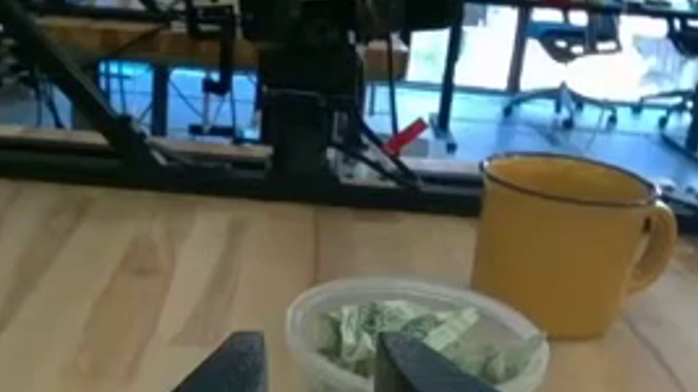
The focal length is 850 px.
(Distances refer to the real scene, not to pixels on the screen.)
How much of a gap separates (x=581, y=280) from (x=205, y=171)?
35.4 cm

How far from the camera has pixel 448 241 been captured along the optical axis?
0.704 metres

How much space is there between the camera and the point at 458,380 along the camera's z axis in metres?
0.092

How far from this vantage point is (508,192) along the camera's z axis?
536 millimetres

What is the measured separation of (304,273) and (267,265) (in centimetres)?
2.9

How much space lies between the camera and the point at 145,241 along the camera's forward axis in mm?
631

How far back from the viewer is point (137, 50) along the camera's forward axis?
1.623m

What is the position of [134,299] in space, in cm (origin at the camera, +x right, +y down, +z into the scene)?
(-13.8, 6.6, 53.5)

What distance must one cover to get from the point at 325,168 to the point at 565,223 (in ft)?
0.919

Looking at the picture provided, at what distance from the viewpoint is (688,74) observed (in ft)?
14.902

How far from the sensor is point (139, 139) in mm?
749

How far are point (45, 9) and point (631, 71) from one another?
11.359ft

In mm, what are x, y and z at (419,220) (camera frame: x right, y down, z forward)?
(58, 22, 748)

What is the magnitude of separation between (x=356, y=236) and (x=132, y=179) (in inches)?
8.39

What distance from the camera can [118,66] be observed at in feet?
5.442

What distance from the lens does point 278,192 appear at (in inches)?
29.76

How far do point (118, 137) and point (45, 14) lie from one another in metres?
1.126

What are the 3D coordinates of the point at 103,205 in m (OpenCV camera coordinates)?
(-0.207, 0.008, 0.699)
